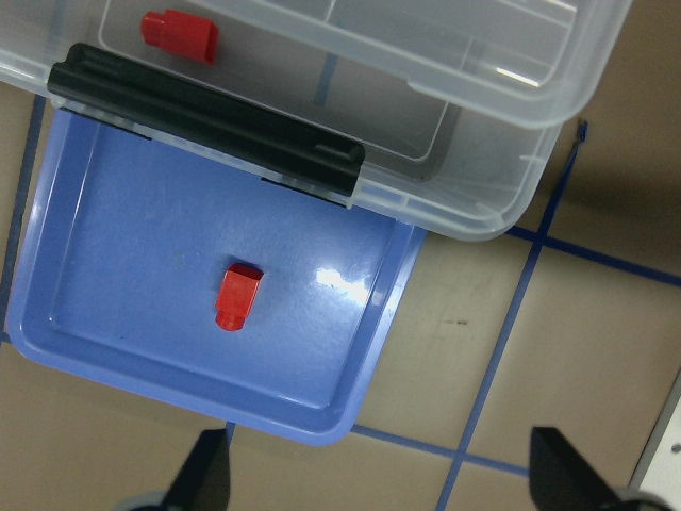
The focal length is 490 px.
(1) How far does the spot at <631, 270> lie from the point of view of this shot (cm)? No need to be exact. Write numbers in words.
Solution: Forty-nine centimetres.
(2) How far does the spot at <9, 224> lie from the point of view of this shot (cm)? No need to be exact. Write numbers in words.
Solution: Forty-six centimetres.
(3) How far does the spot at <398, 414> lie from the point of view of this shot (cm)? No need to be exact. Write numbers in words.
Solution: Fifty-one centimetres.
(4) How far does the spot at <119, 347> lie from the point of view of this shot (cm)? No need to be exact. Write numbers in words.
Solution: Forty-eight centimetres.
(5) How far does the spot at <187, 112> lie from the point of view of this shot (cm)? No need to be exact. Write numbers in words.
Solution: Twenty-eight centimetres.
